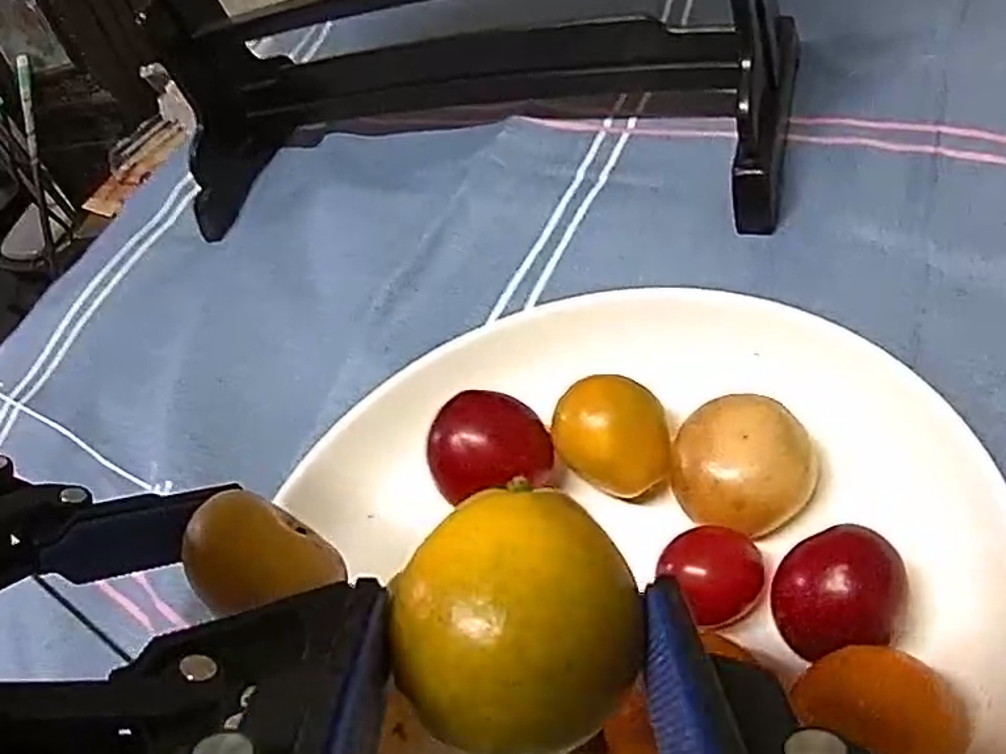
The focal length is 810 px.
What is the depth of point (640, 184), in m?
0.378
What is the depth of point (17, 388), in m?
0.442
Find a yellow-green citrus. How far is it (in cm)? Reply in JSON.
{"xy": [515, 623], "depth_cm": 10.5}
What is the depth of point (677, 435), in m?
0.251
